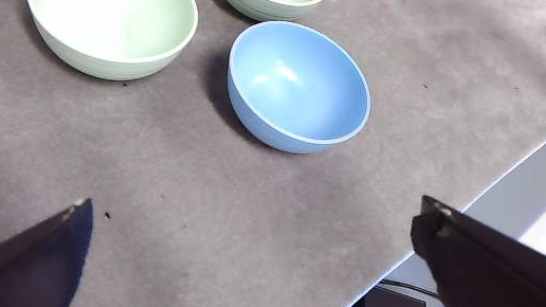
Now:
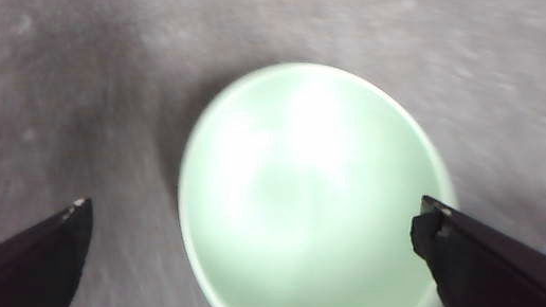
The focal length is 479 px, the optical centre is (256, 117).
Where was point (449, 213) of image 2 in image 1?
on the gripper
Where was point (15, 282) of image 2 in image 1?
on the gripper
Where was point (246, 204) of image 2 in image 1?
[82, 42]
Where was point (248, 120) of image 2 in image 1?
out of view
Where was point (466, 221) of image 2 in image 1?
on the gripper
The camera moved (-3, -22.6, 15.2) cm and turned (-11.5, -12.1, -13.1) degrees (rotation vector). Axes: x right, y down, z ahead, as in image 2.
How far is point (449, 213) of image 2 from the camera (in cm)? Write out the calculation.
Match in image 1: it moves with the camera, so can't triangulate
Depth by eye ≈ 11.7 cm
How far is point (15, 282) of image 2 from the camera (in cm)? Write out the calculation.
Match in image 1: it moves with the camera, so can't triangulate
Depth by eye ≈ 9.5 cm
